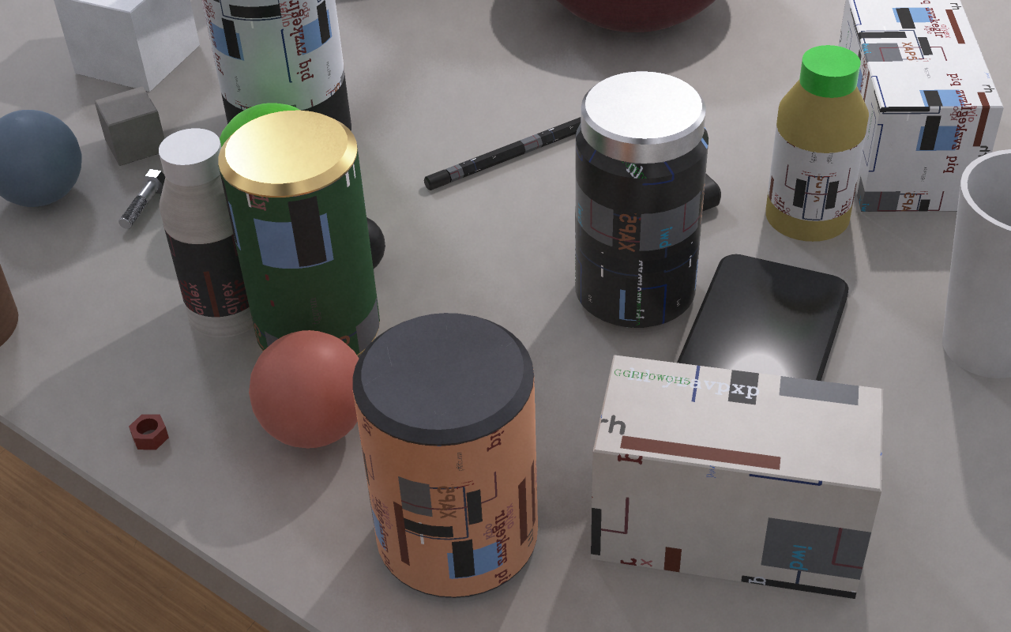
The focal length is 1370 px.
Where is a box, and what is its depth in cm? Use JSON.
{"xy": [737, 475], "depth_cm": 56.1}
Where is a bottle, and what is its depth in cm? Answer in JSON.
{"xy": [817, 148], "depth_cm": 73.1}
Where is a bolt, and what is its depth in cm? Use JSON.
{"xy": [143, 197], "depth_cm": 80.8}
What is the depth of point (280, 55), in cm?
78.6
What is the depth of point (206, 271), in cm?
70.1
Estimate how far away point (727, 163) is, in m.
0.829
